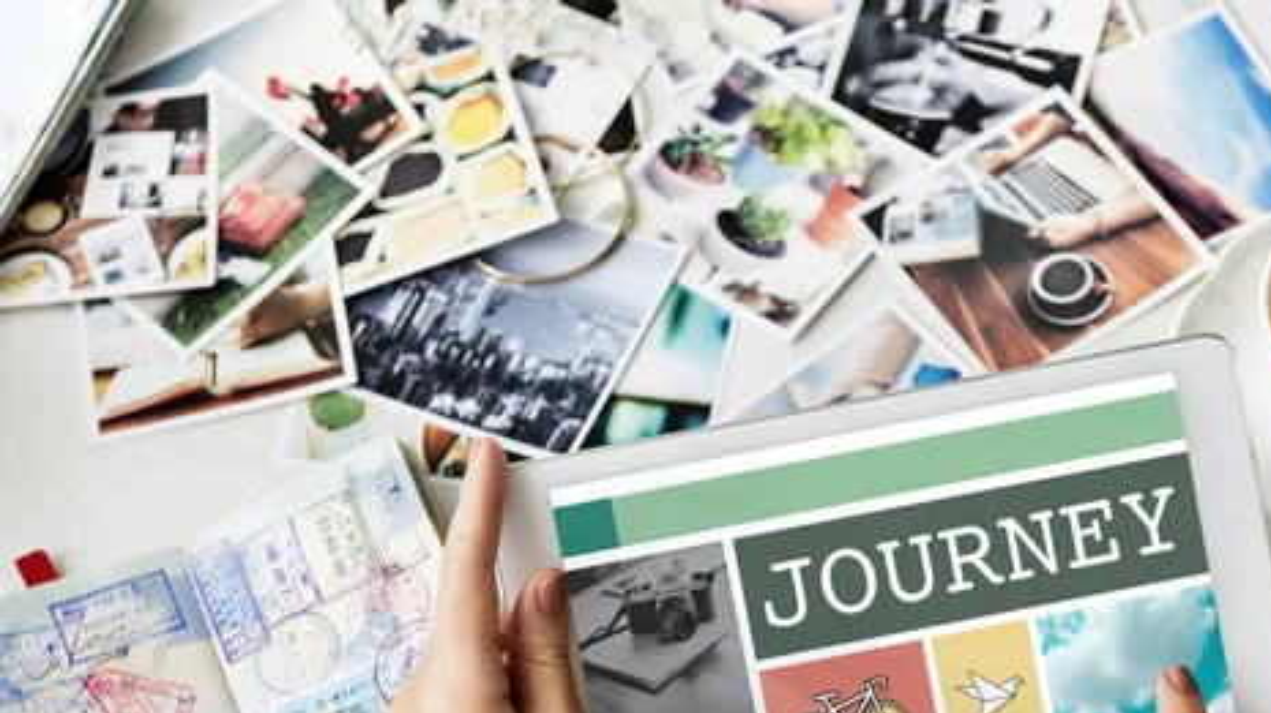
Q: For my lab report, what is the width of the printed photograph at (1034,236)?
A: It's about 93 millimeters across.
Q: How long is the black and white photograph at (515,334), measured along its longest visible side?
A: Probably 112 millimeters.
